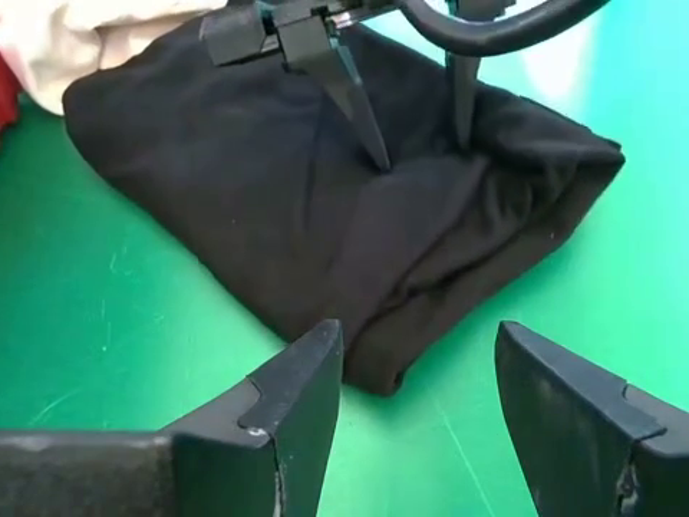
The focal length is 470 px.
pixel (465,305) camera range (centimeters) = 20
line length pixel (343,466) to pixel (210,411) (centimeters) = 13
range to pixel (576,273) (centimeters) = 22
pixel (185,335) depth (centimeters) = 23
direct distance pixel (52,98)–pixel (185,335) (centimeters) = 23
camera range to pixel (52,98) (centimeters) = 33
pixel (343,466) camera depth (centimeters) = 18
